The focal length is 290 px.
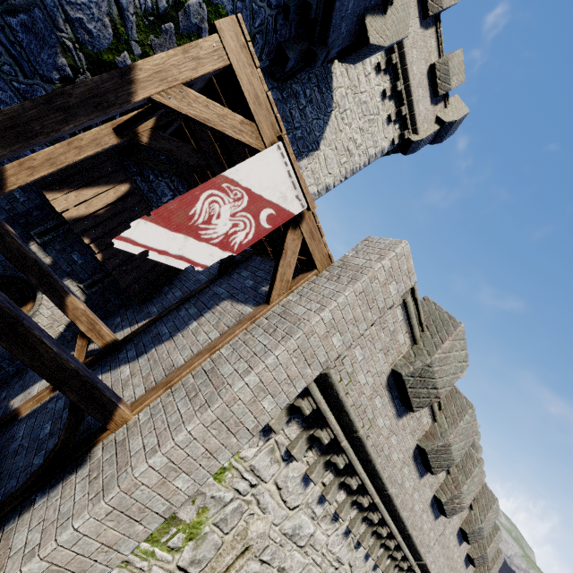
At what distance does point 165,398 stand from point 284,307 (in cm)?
237

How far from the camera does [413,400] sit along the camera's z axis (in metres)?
6.13

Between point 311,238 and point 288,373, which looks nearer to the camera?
point 288,373

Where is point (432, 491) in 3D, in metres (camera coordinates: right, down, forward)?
(4.47, 6.27, 8.74)

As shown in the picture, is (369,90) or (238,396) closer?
(238,396)

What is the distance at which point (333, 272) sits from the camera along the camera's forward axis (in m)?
5.38

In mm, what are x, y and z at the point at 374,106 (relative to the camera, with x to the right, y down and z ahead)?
(3783, -7738, 12289)

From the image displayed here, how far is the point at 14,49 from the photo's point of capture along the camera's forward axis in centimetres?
445

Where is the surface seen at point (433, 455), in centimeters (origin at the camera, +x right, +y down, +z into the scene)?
(376, 430, 730)

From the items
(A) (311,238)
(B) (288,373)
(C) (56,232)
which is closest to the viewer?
(B) (288,373)

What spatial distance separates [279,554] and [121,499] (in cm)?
465

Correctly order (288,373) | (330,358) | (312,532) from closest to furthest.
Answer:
(288,373)
(330,358)
(312,532)

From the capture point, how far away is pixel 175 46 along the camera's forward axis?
19.4 ft

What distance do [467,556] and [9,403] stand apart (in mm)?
17945

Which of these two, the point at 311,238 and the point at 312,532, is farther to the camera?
the point at 312,532

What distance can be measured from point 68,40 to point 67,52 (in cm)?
18

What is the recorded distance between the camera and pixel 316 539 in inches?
270

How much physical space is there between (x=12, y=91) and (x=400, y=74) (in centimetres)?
1336

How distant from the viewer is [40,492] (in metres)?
3.89

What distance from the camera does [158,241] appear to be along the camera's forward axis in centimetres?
378

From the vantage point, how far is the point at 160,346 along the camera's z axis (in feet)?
18.9

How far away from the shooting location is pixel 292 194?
4.66m

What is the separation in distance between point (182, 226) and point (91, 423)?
3.58 meters
